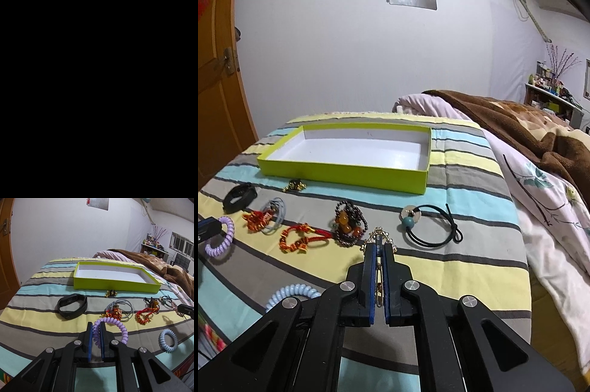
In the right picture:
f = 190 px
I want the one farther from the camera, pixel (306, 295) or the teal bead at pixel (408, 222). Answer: the teal bead at pixel (408, 222)
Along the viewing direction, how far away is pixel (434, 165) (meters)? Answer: about 0.277 meters
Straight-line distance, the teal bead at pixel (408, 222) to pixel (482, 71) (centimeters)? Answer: about 186.2 centimeters
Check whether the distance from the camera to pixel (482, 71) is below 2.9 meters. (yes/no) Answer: yes
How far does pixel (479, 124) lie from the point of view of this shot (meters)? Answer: about 0.554 meters
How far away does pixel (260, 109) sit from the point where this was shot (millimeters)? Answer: about 1032 millimeters
